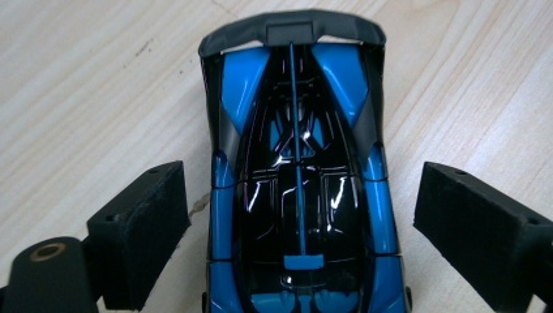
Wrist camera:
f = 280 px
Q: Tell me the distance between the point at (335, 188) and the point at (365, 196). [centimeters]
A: 1.1 centimeters
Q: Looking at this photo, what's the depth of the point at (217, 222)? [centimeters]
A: 9.4 centimeters
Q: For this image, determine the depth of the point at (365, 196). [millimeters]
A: 92 millimeters
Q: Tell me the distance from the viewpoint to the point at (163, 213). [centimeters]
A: 7.8 centimeters
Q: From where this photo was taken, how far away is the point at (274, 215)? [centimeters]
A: 8.7 centimeters
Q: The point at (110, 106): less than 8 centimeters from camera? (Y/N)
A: N
